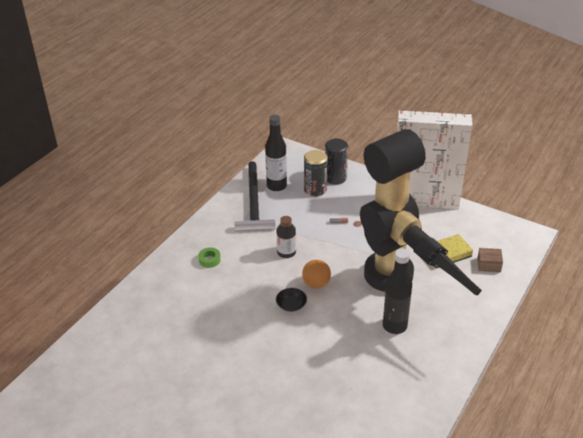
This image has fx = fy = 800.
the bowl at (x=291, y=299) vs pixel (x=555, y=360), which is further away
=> pixel (x=555, y=360)
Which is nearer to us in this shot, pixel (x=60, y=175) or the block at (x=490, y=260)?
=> the block at (x=490, y=260)
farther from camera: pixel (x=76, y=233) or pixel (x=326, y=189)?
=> pixel (x=76, y=233)
